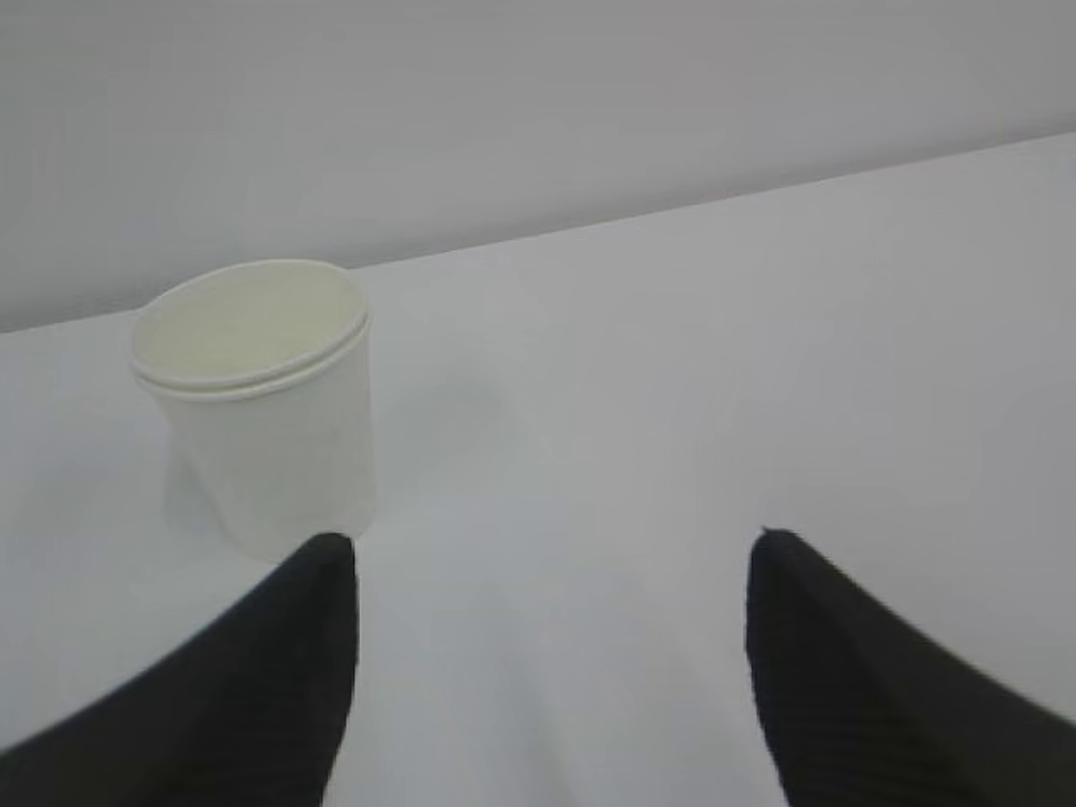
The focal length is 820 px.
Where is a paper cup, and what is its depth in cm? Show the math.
Location: (261, 406)
Edges: (173, 439), (368, 376)
Span in pixels = sqrt((368 - 173)^2 + (439 - 376)^2) = 205 px
Real span: about 6.2 cm
Depth = focal length * real span / span in pixels = 820 * 6.2 / 205 = 24.8 cm
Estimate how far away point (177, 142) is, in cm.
41.4
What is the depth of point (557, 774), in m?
0.22
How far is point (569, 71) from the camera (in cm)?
45.2
